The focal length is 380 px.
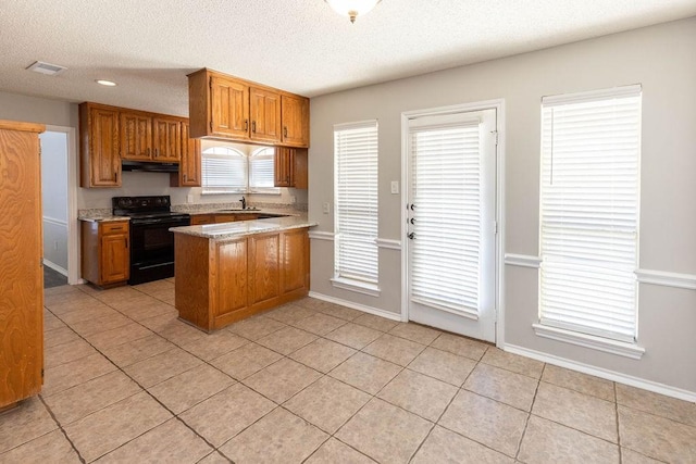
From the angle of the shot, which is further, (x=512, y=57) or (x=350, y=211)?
(x=350, y=211)

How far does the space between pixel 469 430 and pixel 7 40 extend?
414 cm

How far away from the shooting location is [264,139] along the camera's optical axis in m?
4.01

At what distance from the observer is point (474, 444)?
1.99m

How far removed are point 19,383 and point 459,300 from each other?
3185 millimetres

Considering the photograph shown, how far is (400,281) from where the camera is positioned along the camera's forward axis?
3.80m

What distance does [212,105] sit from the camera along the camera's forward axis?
11.3ft

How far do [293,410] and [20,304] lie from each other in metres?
1.74

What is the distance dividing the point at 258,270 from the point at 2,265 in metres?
2.11

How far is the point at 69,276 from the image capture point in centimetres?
520

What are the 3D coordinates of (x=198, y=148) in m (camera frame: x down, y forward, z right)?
(-1.35, 6.05, -2.40)

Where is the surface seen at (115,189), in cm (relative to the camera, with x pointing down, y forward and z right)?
(-61, 545, -337)

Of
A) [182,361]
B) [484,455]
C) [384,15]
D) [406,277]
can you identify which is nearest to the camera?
[484,455]

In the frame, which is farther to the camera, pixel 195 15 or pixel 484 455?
pixel 195 15

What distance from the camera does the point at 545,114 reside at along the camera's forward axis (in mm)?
2850

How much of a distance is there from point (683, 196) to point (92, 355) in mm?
4384

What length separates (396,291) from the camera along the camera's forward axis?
3.84m

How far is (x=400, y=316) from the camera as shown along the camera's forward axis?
3.82 metres

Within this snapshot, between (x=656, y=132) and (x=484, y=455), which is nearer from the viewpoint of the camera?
(x=484, y=455)

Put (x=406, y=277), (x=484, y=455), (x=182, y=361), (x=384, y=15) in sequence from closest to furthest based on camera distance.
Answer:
(x=484, y=455), (x=384, y=15), (x=182, y=361), (x=406, y=277)

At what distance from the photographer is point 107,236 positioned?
192 inches

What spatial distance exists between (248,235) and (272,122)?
1.26 meters

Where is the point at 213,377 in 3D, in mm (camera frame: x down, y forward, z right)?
(1037, 2676, -955)
